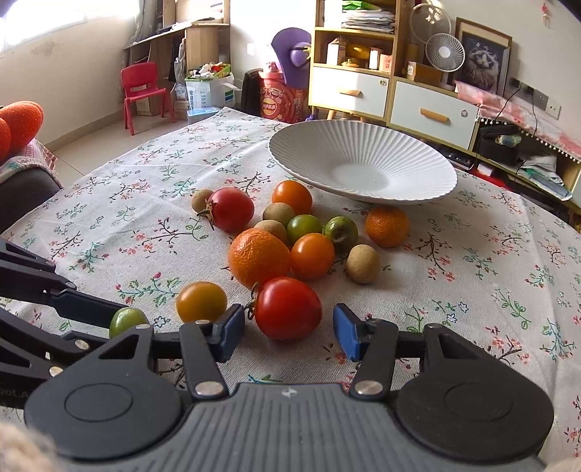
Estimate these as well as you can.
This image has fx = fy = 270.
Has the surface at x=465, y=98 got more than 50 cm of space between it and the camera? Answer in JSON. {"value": true}
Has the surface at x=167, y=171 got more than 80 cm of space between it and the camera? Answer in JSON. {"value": false}
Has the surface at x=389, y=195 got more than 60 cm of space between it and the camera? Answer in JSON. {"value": false}
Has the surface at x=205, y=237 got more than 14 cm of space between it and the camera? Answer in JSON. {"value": true}
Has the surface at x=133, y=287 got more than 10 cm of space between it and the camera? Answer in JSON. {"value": true}
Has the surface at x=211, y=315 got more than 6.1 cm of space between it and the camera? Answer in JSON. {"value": true}
